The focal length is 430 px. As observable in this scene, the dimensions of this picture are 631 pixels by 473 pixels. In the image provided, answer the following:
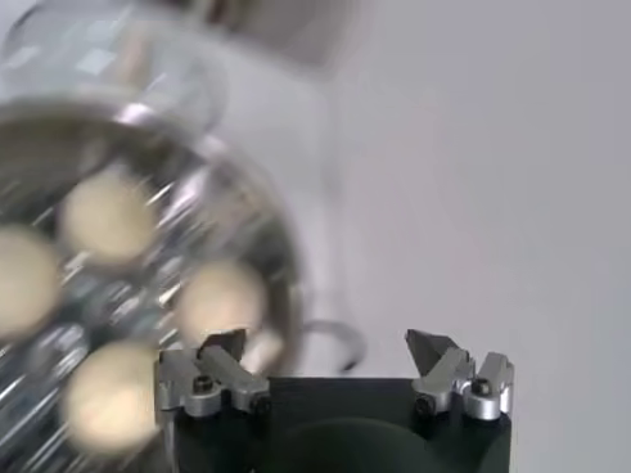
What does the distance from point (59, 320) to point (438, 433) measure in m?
0.303

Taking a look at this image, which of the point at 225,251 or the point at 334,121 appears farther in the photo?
the point at 334,121

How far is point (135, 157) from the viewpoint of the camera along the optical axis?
1.267 ft

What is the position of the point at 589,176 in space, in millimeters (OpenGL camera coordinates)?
(266, 58, -417)

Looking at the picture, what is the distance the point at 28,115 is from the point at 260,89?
474mm

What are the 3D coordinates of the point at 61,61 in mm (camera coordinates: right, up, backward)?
(-346, 238, -570)

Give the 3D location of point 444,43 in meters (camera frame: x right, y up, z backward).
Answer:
(0.173, 0.261, -0.579)

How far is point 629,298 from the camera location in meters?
0.380

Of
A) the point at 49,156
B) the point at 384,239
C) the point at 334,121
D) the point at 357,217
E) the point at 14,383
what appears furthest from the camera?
the point at 334,121

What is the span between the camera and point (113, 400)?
1.012 ft

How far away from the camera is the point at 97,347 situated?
32.7 cm

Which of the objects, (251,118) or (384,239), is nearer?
(384,239)

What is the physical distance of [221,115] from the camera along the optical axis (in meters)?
0.674

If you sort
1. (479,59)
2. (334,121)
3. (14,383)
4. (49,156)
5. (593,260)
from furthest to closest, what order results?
(334,121) → (479,59) → (593,260) → (49,156) → (14,383)

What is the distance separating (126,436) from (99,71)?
1.649 ft

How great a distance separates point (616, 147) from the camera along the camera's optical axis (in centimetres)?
40.6

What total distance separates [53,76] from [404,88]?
0.486 metres

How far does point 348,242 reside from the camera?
0.686 m

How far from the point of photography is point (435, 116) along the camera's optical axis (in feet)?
1.861

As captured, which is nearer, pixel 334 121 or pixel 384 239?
pixel 384 239

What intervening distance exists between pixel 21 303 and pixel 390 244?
0.436 metres

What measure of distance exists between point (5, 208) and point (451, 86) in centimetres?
50.5

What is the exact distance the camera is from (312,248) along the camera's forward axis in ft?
2.154
